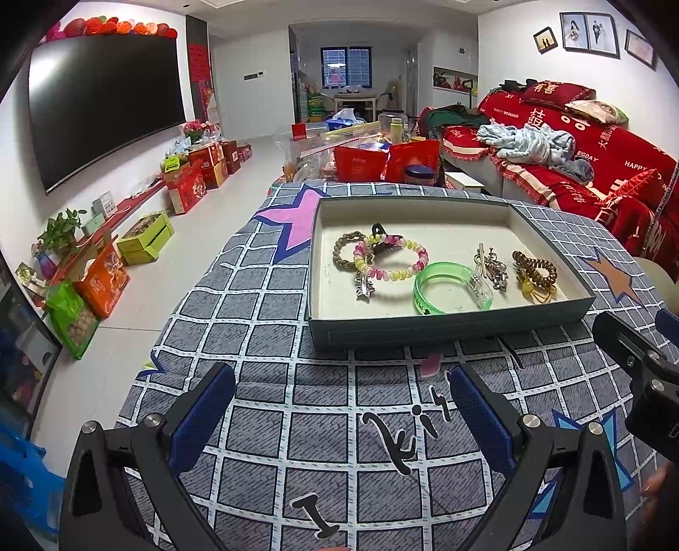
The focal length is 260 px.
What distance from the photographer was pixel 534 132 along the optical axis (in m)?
1.049

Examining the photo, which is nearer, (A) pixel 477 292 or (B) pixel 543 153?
(A) pixel 477 292

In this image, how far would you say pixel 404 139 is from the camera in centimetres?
101.4

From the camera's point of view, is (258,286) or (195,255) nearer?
(258,286)

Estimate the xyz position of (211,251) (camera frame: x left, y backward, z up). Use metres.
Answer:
(0.741, -1.346, 0.220)

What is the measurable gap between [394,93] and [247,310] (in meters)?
6.263

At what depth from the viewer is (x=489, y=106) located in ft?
6.521

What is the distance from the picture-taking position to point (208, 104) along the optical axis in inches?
98.24

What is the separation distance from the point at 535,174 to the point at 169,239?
2281mm

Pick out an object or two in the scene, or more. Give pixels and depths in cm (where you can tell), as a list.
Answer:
- brown bracelet (344, 250)
- pink-and-yellow bead bracelet (408, 265)
- black hairpin (513, 353): 18.2 cm
- shallow grey tray (446, 329): 18.3 cm
- silver clip (492, 267): 24.7 cm
- green translucent bangle (452, 288)

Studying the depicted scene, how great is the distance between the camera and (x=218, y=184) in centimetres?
215.2

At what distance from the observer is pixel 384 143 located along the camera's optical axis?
917 mm

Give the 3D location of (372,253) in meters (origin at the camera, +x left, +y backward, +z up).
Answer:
(-0.032, -0.274, 0.039)

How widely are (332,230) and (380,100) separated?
6021mm

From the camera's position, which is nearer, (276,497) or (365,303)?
(276,497)

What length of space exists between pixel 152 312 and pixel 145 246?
55.1cm

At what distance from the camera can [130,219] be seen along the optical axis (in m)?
1.322

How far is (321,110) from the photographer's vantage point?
190.54 inches
